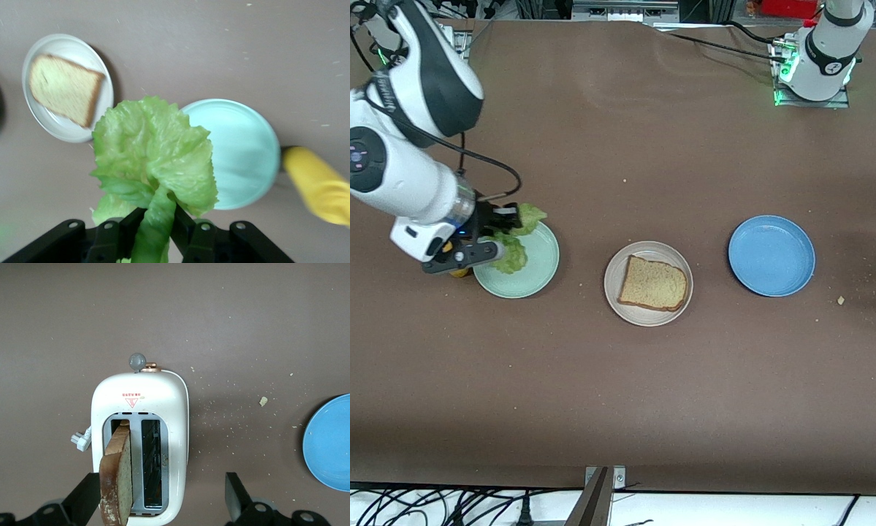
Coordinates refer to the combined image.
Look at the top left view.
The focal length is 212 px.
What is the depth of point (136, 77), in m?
0.393
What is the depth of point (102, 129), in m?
0.136
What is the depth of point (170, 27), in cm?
35.8
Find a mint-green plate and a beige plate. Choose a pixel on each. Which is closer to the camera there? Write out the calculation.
Mint-green plate: pixel (246, 153), depth ≈ 36.9 cm
Beige plate: pixel (44, 118), depth ≈ 44.3 cm
Comparison: 36.9 < 44.3
Closer: mint-green plate
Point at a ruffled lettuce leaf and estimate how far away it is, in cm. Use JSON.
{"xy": [153, 155], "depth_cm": 13.3}
